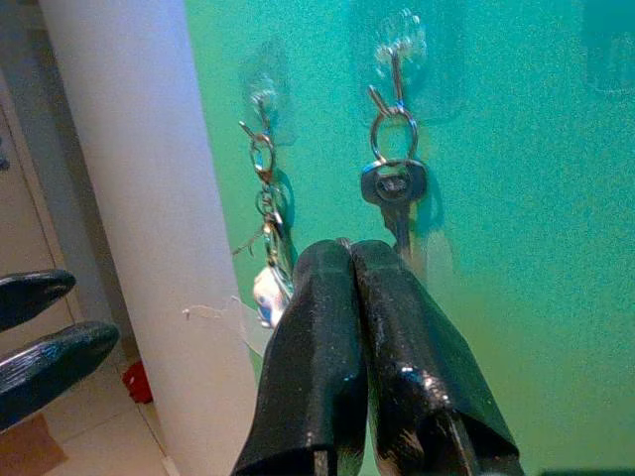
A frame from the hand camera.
- Where along the depth axis is pixel 6,284, counting from the camera?
- 21.0 cm.
- What's the range from the camera to pixel 471,251?
- 14.0 cm.
- depth of pixel 383,316
- 6.8 cm.
- Which is at less depth: pixel 571,313 or pixel 296,191?
- Pixel 571,313.
- is pixel 383,271 more distant from the lens than pixel 393,161
- Nope.
